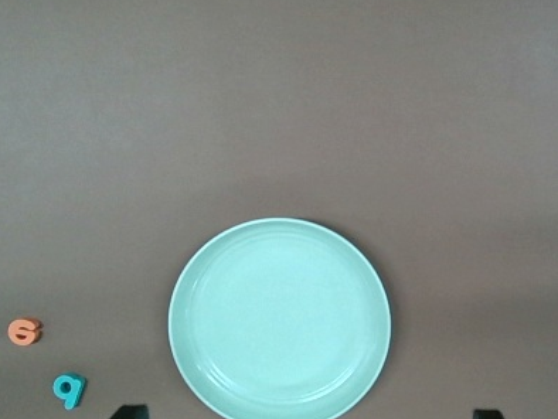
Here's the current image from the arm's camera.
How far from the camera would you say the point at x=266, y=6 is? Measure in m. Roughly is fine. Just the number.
0.49
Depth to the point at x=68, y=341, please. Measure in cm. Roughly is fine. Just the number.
55
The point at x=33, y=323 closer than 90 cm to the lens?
Yep
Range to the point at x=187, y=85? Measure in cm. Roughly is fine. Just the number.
50
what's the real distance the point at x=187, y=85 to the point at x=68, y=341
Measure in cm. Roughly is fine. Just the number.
27
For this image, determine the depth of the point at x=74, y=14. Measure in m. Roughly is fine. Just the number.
0.51
